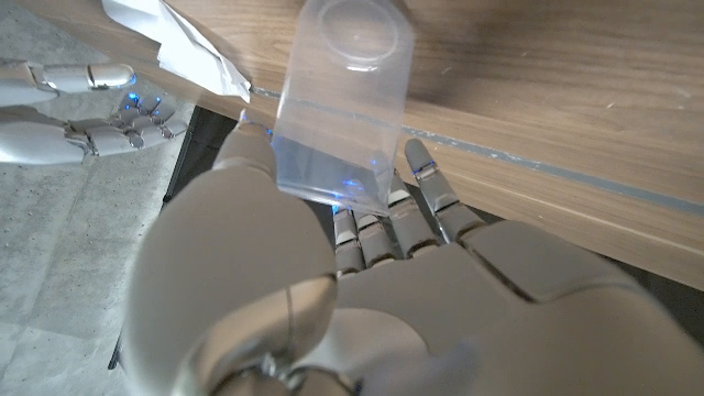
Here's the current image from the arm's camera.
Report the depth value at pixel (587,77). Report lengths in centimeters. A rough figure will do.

Roughly 11 centimeters from the viewpoint.

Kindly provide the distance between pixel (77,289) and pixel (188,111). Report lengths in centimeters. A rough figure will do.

They're about 65 centimeters apart.

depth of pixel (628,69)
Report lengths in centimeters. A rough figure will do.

I'd estimate 10 centimeters.

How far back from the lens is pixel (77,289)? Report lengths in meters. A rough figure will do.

About 0.80 meters from the camera.

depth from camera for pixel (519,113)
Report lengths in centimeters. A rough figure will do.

16 centimeters.

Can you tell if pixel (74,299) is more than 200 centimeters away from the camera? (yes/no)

no

